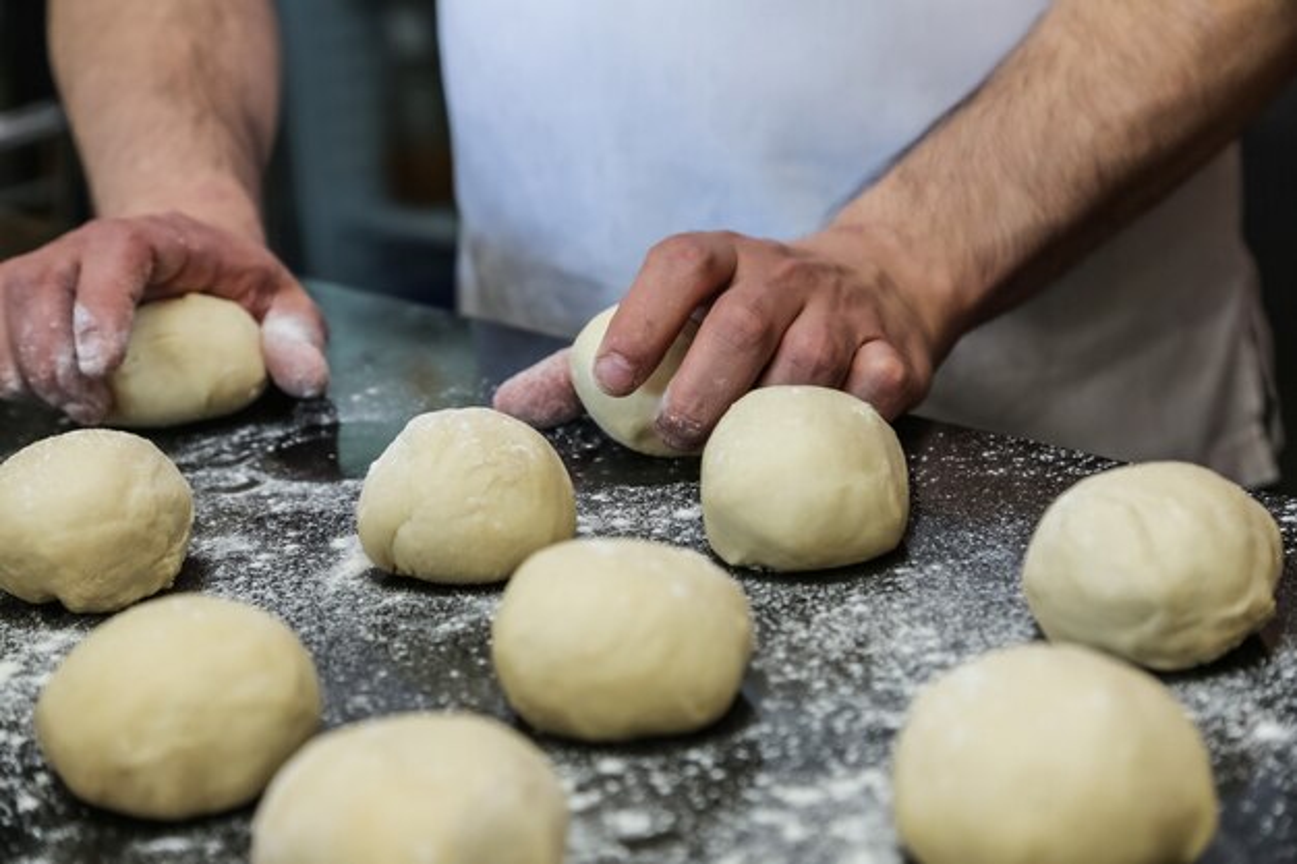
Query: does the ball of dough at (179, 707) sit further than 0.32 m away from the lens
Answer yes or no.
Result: Yes
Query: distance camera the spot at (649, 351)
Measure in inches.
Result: The depth is 36.4 in.
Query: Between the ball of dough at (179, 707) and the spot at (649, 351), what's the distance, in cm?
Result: Just about 25.4 cm.
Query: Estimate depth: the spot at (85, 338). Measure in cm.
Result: That's 98.6 cm.
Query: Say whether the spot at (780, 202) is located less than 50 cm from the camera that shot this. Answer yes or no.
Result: No
